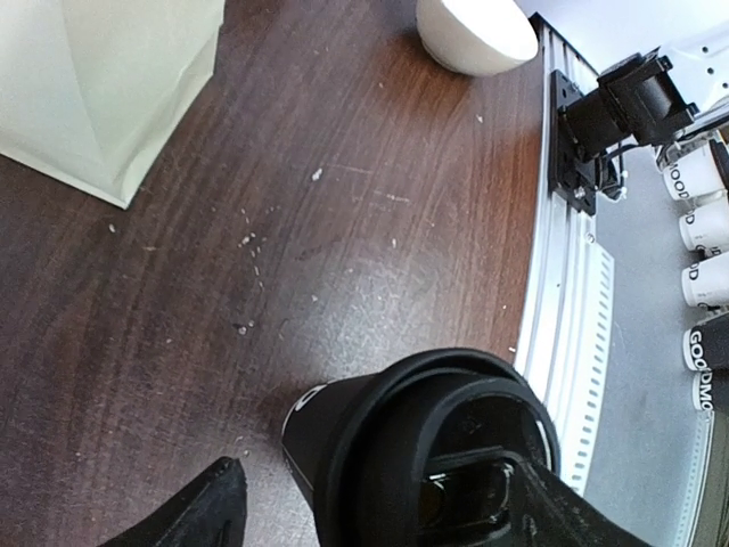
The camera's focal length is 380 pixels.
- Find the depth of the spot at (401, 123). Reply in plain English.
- Somewhere near 267 mm.
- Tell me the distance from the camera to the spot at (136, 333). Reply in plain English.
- It's about 166 mm away.
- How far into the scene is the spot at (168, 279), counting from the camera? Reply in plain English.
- Around 178 mm.
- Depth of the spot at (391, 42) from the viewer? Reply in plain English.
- I'd estimate 283 mm.
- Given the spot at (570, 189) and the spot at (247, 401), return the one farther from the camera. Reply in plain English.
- The spot at (570, 189) is the farther one.
